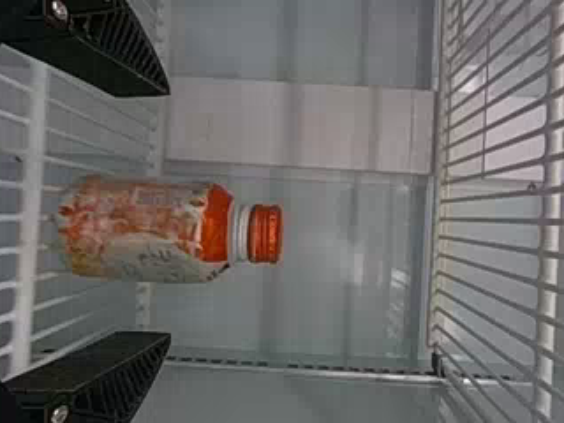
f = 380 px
<question>Can you tell whether the orange-capped bottle near column 145, row 231 is broader than 13 centimeters?
A: No
B: Yes</question>
<answer>A</answer>
<question>Depth reading at the orange cap near column 265, row 228?
A: 6.6 centimeters
B: 23.3 centimeters
C: 12.4 centimeters</question>
<answer>B</answer>
<question>Give your best guess for how wide the orange cap near column 265, row 228 is.</question>
<answer>1.9 centimeters</answer>
<question>The orange cap near column 265, row 228 — real length?
A: 1.0 centimeters
B: 3.4 centimeters
C: 6.3 centimeters
D: 1.8 centimeters</question>
<answer>B</answer>
<question>How long is the orange-capped bottle near column 145, row 231?
A: 27.8 centimeters
B: 12.8 centimeters
C: 18.9 centimeters</question>
<answer>B</answer>
<question>So how far away from us is the orange-capped bottle near column 145, row 231 in this picture?
A: 21.7 centimeters
B: 41.0 centimeters
C: 11.5 centimeters
D: 77.3 centimeters</question>
<answer>A</answer>
